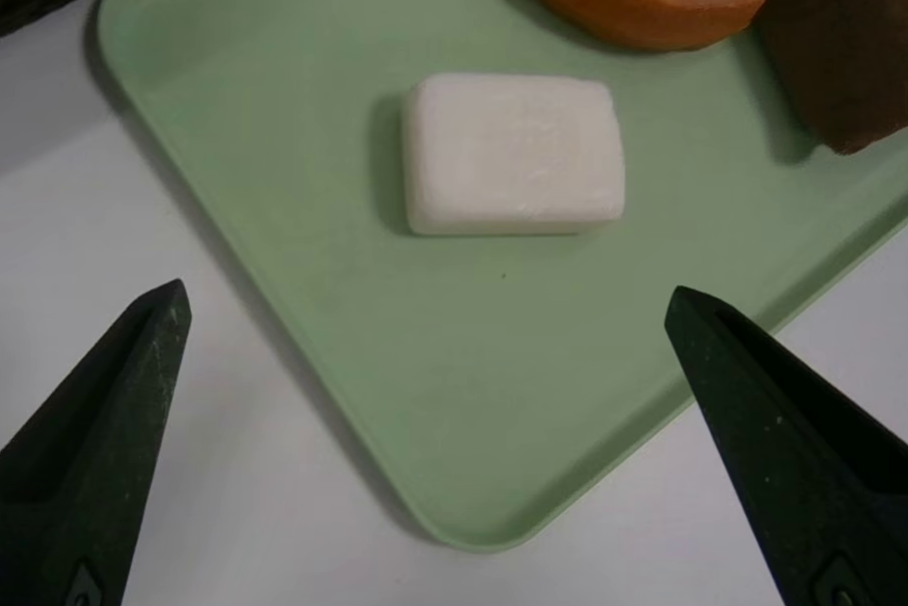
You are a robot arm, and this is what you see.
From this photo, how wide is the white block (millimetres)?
63 mm
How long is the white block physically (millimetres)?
89 mm
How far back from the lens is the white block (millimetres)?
248 mm
